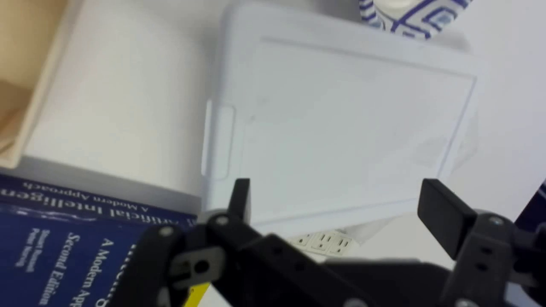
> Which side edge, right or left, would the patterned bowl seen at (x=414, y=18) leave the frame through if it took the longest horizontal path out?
left
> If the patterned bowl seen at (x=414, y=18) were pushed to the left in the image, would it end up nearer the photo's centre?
yes
